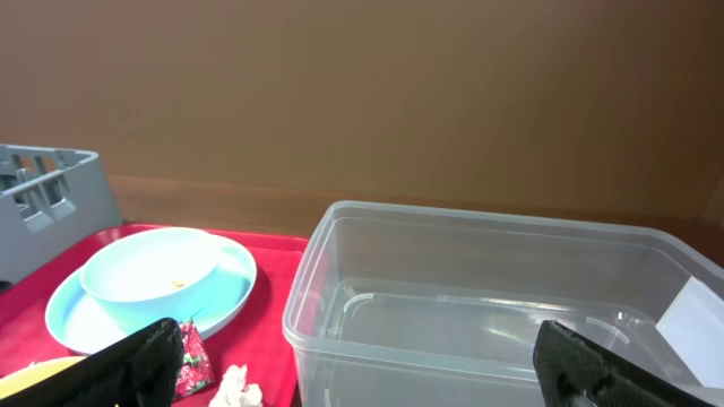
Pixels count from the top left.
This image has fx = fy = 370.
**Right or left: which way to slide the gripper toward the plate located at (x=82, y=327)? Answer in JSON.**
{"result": "left"}

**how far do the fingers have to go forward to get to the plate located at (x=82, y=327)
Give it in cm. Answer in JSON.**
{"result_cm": 17.6}

